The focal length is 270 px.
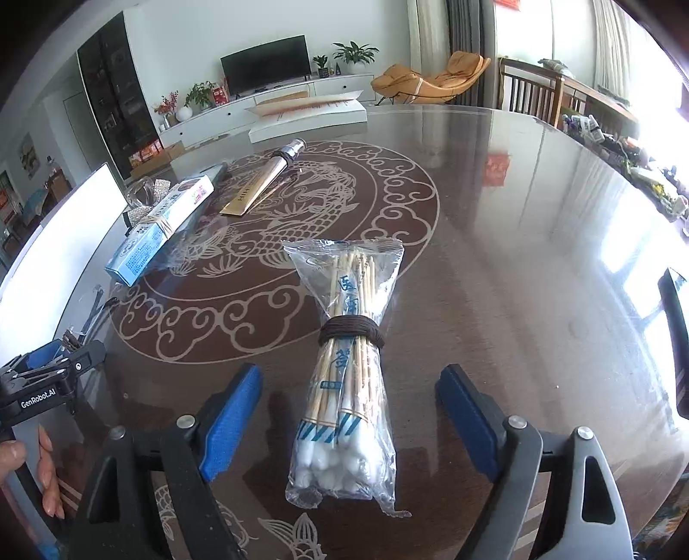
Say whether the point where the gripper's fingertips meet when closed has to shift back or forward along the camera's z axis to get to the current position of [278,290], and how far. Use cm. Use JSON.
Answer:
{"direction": "forward", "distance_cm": 4.1}

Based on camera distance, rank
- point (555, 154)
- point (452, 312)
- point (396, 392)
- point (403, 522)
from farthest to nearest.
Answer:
point (555, 154) > point (452, 312) > point (396, 392) > point (403, 522)

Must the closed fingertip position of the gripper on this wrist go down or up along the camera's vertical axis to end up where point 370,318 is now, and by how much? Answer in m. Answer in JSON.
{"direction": "up", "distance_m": 0.027}

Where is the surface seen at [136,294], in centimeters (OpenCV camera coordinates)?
(-19.7, -0.1, 18.9)

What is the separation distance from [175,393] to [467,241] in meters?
0.223

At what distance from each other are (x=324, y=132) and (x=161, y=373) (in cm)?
40.0

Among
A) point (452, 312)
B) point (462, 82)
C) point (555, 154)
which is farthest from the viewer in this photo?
point (462, 82)

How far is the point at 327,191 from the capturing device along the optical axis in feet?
0.791

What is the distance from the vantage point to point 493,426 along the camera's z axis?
67mm

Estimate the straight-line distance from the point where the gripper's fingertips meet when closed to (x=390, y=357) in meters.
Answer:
0.022

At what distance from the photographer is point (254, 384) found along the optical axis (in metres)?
0.105

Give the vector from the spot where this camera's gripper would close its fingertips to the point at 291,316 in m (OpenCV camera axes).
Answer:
(-0.035, -0.024, 0.026)

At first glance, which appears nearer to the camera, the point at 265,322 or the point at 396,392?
the point at 396,392

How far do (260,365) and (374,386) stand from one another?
2.86 inches

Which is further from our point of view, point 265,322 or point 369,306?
point 265,322

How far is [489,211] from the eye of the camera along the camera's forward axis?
0.655ft

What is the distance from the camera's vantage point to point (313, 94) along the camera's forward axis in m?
2.071

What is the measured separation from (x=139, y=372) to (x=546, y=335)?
0.269m

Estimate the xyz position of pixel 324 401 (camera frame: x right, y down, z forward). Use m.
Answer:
(-0.008, 0.038, 0.090)

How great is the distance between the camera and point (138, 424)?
0.380ft

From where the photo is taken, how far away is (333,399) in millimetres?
91

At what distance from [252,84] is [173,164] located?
2534 mm

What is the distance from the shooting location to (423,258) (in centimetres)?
17.3

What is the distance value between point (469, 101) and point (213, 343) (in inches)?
107.80

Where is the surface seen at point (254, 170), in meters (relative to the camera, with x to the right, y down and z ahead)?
(-0.122, -0.163, 0.304)

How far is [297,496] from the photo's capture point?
74 millimetres

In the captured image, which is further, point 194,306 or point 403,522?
point 194,306
